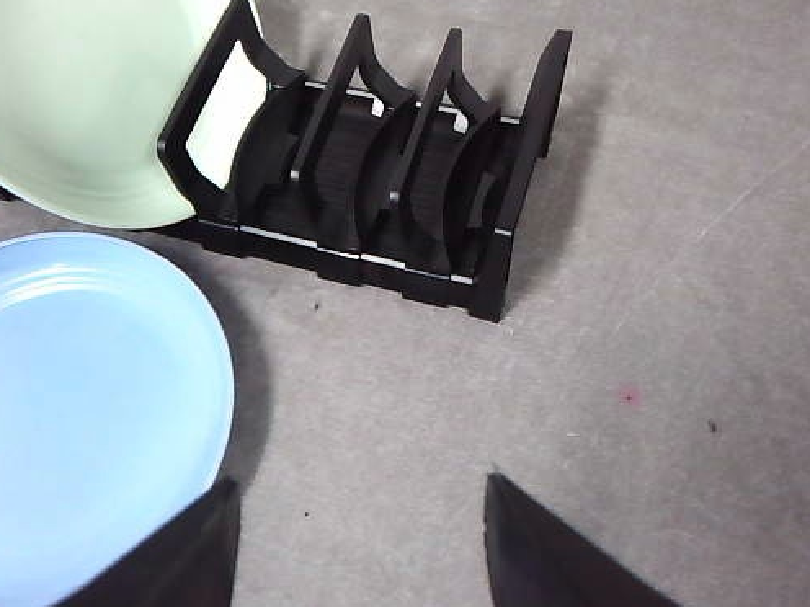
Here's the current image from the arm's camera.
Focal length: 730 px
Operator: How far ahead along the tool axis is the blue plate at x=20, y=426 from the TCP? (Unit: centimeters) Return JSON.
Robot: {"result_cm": 21.5}
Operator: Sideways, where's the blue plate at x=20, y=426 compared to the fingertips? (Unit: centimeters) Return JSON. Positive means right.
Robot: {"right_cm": -16.5}
